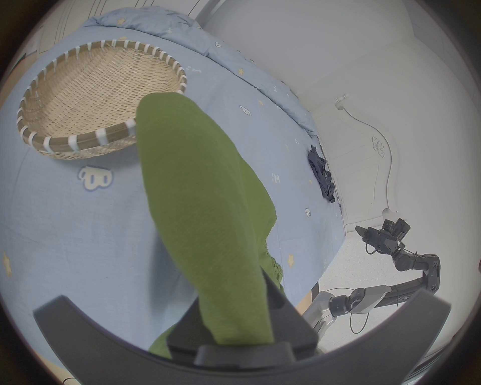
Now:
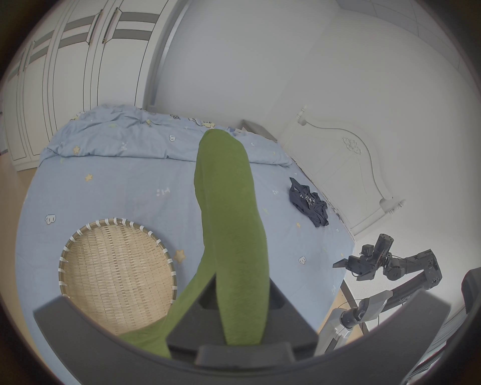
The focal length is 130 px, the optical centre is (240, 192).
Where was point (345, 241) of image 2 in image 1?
[339, 230]
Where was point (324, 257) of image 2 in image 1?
[324, 227]
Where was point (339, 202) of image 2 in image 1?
[345, 194]
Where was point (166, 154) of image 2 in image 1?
[208, 51]
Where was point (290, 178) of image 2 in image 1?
[311, 145]
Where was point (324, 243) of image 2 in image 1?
[326, 215]
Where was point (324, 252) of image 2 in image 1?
[325, 223]
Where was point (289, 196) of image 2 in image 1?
[308, 154]
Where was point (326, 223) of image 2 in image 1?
[332, 200]
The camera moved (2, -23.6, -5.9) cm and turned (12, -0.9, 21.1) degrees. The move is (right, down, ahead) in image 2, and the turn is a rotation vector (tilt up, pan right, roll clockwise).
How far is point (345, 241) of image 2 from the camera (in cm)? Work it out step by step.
In image 1: (339, 230)
Lens distortion: too large to triangulate
Depth by eye ≈ 83.2 cm
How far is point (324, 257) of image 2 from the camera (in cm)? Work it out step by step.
In image 1: (324, 227)
Lens distortion: too large to triangulate
Depth by eye ≈ 59.5 cm
